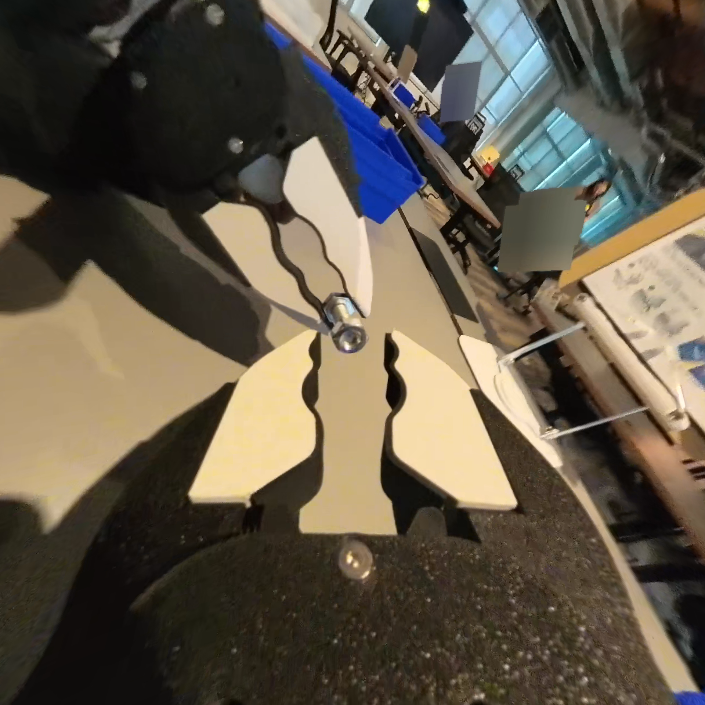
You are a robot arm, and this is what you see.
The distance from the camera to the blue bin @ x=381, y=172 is 47.2 cm.
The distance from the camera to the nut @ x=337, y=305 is 16.8 cm.
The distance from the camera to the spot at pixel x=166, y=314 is 21.3 cm.
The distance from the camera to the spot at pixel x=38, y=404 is 14.7 cm.
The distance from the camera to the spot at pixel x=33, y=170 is 21.4 cm.
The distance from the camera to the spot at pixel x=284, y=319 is 28.2 cm.
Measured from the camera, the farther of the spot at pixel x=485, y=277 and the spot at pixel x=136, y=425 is the spot at pixel x=485, y=277.
